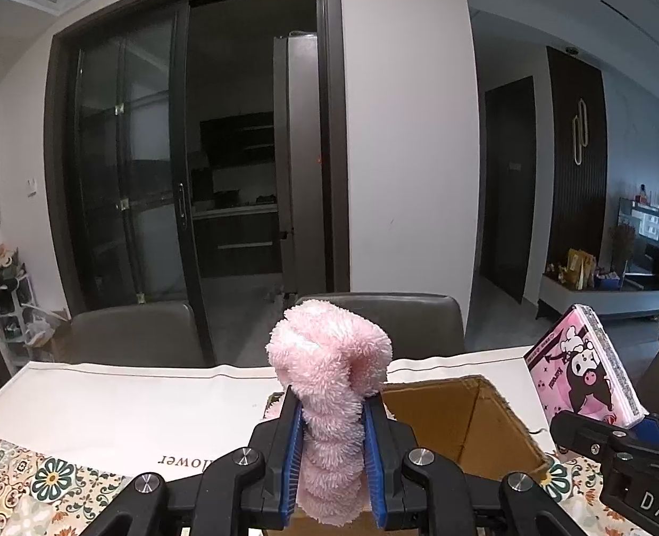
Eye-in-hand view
Of the spot at pixel (x=494, y=341) and the spot at pixel (x=499, y=238), the one farther from the camera is the spot at pixel (x=499, y=238).
Of the spot at pixel (x=89, y=253) and the spot at pixel (x=375, y=93), the one farther from the camera is the spot at pixel (x=89, y=253).
Of the spot at pixel (x=234, y=130) and the spot at pixel (x=552, y=262), the one farther from the camera is the spot at pixel (x=234, y=130).
